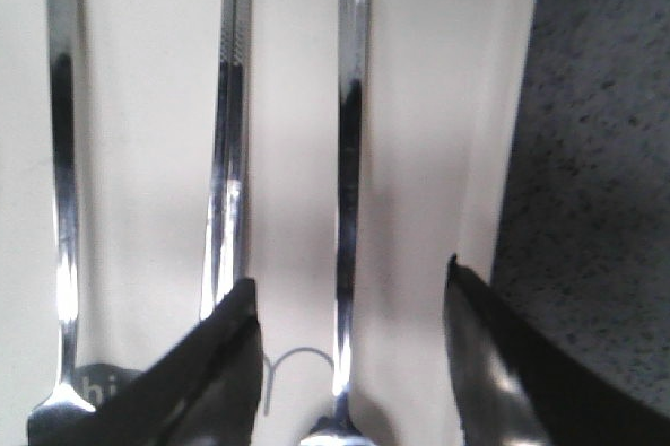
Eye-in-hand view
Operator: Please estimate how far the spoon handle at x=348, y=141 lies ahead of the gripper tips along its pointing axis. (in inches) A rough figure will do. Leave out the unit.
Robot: 3
